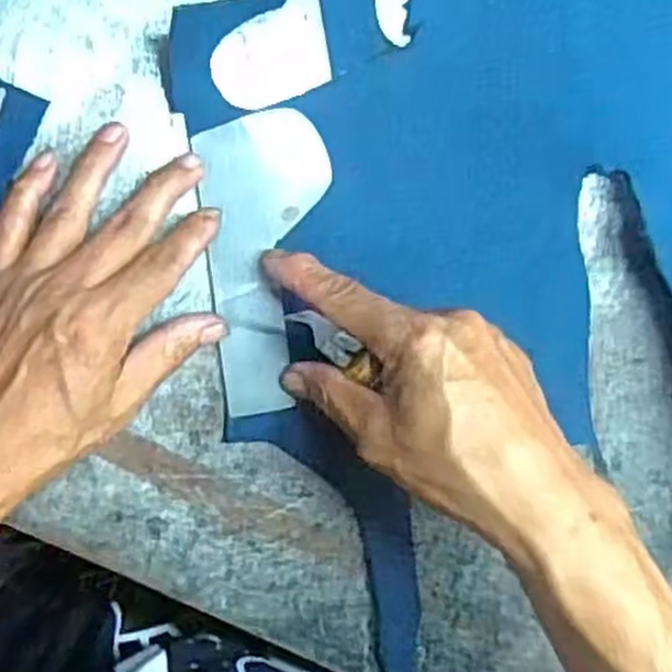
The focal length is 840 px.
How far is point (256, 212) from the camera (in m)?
0.394
